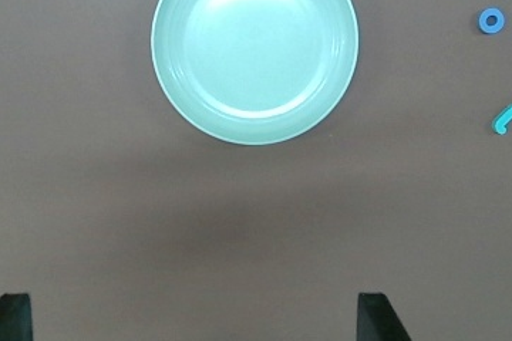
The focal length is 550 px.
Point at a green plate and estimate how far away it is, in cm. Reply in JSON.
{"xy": [255, 40], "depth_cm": 54.6}
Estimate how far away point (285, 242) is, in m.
0.580
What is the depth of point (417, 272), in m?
0.584
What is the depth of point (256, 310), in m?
0.591
